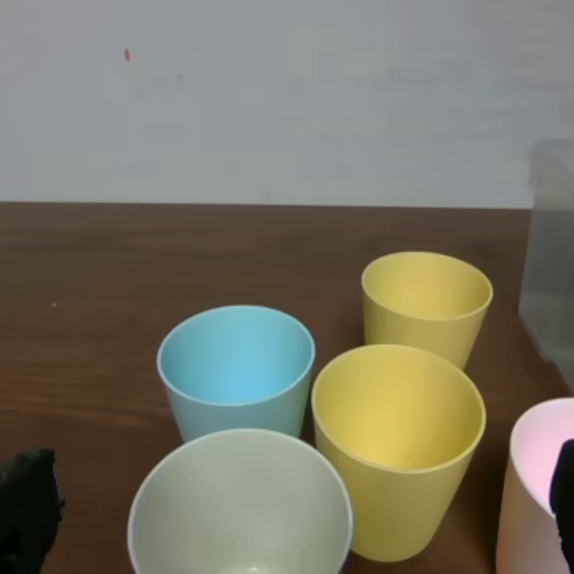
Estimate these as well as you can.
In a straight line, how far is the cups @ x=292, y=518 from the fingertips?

About 141 millimetres straight-line.

